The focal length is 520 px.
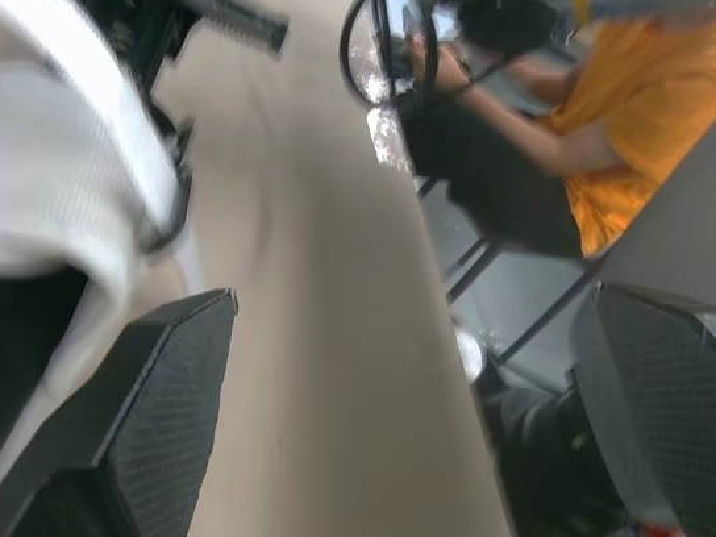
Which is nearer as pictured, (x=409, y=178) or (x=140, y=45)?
(x=140, y=45)

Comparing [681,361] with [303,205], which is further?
[303,205]

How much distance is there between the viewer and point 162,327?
0.074 meters

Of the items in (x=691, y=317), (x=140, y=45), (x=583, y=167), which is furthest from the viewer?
(x=583, y=167)

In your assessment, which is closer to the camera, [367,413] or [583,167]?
[367,413]

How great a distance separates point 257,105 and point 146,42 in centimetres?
12.3

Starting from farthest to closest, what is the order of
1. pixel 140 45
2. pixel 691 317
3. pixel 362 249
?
pixel 362 249 → pixel 140 45 → pixel 691 317

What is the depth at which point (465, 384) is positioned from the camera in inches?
9.80

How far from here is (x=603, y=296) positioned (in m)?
0.100

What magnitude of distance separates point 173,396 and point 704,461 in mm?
74

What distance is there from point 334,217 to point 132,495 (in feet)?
0.762

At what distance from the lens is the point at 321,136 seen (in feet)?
1.093

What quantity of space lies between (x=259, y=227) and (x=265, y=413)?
98 mm

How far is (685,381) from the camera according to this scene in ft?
0.240

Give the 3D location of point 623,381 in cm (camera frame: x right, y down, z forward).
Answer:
(4.8, 2.0, 9.2)

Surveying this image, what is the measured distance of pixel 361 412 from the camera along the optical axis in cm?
21.0

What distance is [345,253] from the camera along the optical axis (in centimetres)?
27.1

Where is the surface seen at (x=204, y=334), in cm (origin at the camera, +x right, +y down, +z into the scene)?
(-2.5, 1.1, 8.6)

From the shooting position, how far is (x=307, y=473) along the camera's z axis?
183 millimetres

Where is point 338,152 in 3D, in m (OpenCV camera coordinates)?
(-0.012, -0.074, 0.331)

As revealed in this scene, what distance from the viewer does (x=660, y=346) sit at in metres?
0.080

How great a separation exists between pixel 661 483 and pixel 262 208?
8.54 inches

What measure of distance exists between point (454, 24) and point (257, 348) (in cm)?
25.3
